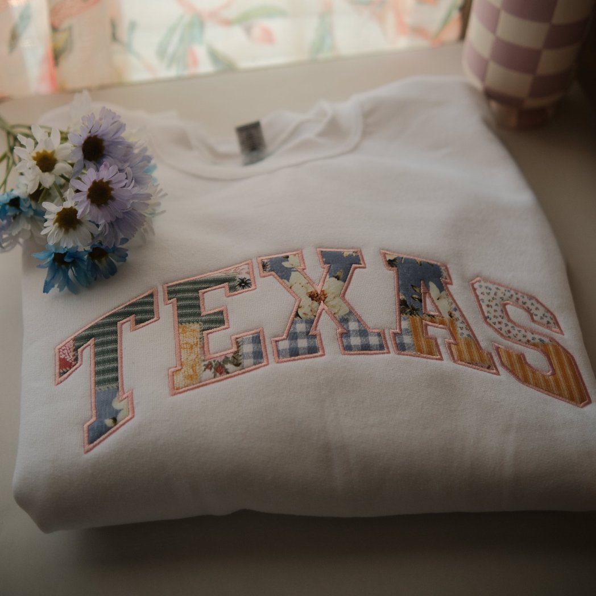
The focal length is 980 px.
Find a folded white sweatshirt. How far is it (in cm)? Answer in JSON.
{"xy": [314, 332], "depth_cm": 59.4}
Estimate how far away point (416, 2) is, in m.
0.850
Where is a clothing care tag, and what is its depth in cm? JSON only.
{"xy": [251, 142], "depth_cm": 72.4}
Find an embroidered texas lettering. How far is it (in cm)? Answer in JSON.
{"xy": [306, 338], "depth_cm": 59.2}
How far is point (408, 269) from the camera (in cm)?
62.8
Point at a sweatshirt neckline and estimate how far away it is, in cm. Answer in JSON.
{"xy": [277, 135], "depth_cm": 73.7}
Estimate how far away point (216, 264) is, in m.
0.632
